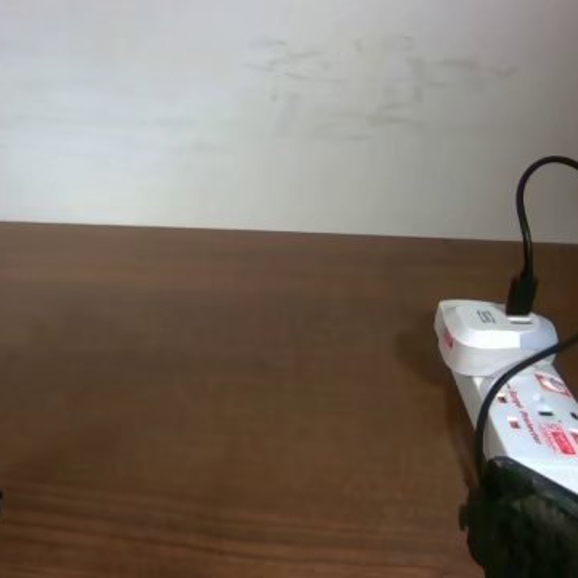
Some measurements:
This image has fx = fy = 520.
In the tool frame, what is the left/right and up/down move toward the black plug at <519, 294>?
18.9 centimetres to the right and 7.6 centimetres down
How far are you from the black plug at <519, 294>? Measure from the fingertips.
31.6 centimetres
